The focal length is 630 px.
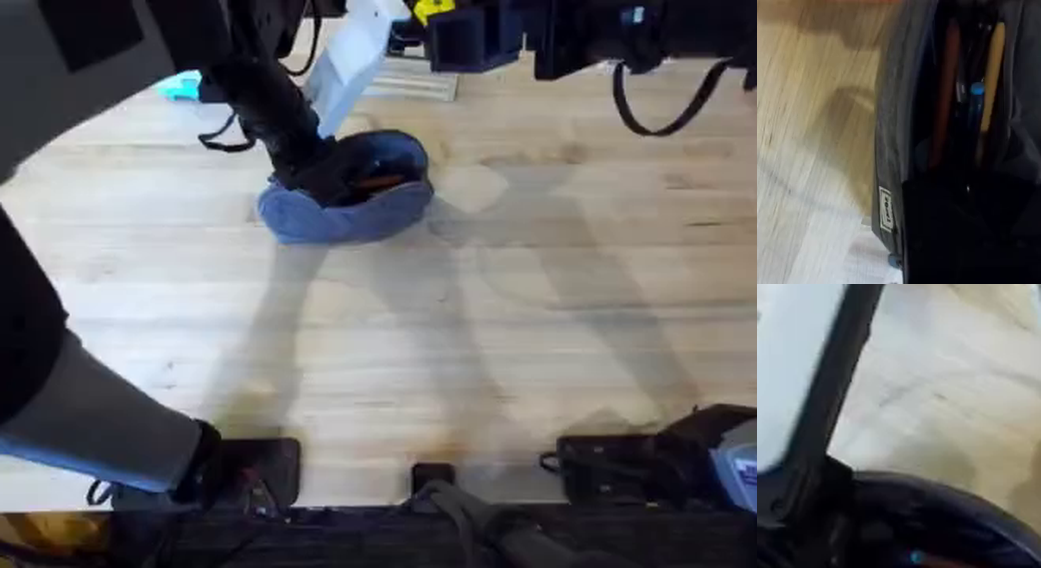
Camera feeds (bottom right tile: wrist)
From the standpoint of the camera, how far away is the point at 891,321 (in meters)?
0.566

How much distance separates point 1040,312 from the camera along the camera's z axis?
0.478 metres

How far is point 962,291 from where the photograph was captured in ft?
1.807

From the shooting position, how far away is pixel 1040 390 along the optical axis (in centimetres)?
48.2

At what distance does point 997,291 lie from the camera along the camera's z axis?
537 mm

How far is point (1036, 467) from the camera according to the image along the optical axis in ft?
1.494

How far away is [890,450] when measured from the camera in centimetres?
50.9

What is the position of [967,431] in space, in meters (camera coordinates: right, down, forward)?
(0.054, 0.004, 0.490)

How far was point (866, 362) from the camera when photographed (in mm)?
557

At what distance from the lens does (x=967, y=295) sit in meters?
0.547
